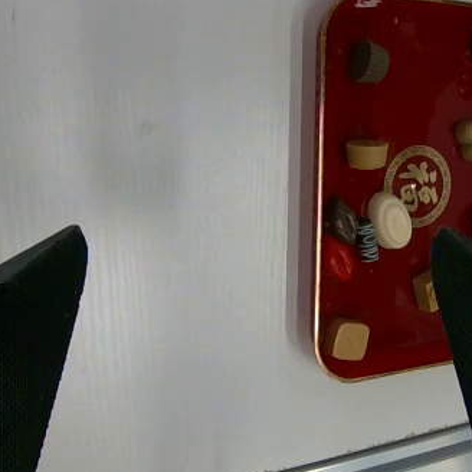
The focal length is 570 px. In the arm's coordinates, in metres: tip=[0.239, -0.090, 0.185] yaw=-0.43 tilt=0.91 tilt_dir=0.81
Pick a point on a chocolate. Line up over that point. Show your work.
Chocolate: pixel (390, 219)
Going straight down, the gripper lands at: (138, 195)
Error right in the image ≈ 0.155 m
Error up in the image ≈ -0.020 m
Image right, in the arm's axes = (cos(yaw), sin(yaw)) = (cos(-0.43), sin(-0.43)) = (0.909, -0.417)
Image up, in the arm's axes = (-sin(yaw), cos(yaw)) = (0.417, 0.909)
Move = error right · image right + error up · image up = 0.155 · (0.909, -0.417) + (-0.020) · (0.417, 0.909) = (0.133, -0.083) m
Goal = tip + move = (0.239, -0.090) + (0.133, -0.083) = (0.372, -0.173) m
Distance to move = √(0.133² + (-0.083)²) = 0.157 m
Lined up already (within 0.02 m)? 0.157 ≥ 0.02, so no
